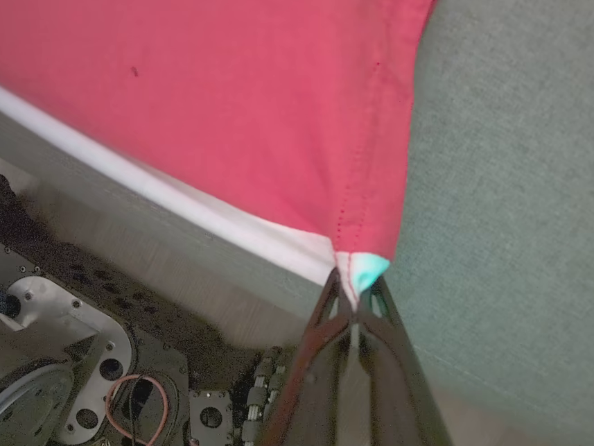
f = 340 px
When you look at this picture and think about how far things are from the camera, which would you say is nearer, the point at (78, 35) or the point at (577, 405)? Reply in plain English.
Answer: It looks like the point at (577, 405) is nearer.
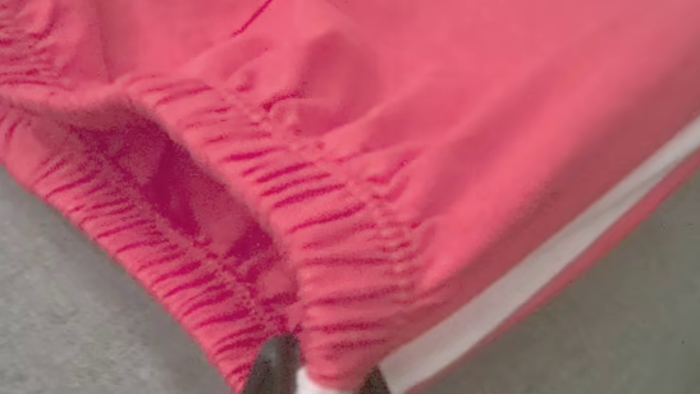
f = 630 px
When you look at this picture and think about how far things are from the camera, which would you say is nearer, the point at (202, 216) or the point at (576, 297)? Reply in plain English.
Answer: It looks like the point at (202, 216) is nearer.
